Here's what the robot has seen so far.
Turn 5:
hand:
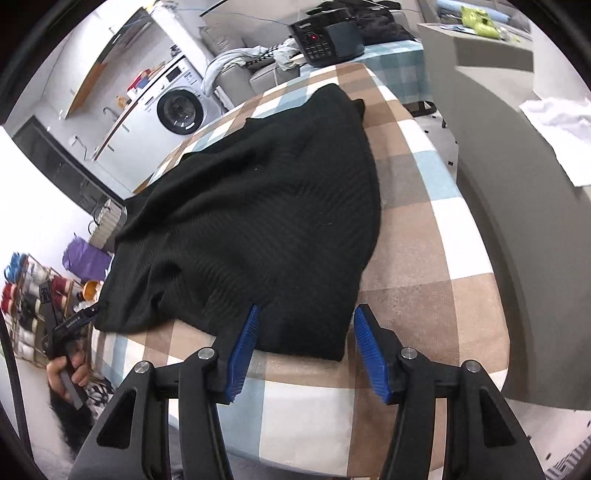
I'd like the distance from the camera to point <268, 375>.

5.2 inches

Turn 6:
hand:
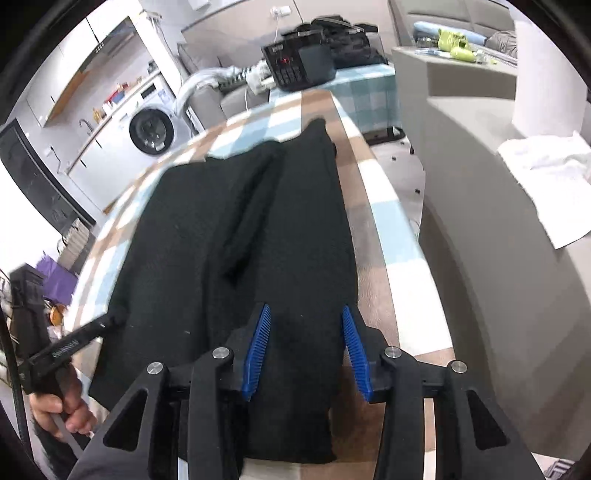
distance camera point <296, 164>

7.5 inches

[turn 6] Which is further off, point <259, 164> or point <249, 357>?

point <259, 164>

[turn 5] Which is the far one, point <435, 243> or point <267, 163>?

point <267, 163>

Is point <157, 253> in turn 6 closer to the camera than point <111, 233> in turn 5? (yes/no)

yes

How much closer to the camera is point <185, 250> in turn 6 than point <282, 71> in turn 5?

37.9 inches

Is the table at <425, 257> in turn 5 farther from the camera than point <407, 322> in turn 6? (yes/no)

yes

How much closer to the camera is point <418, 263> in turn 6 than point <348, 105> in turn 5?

3.4 inches

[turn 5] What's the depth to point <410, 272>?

5.0 inches

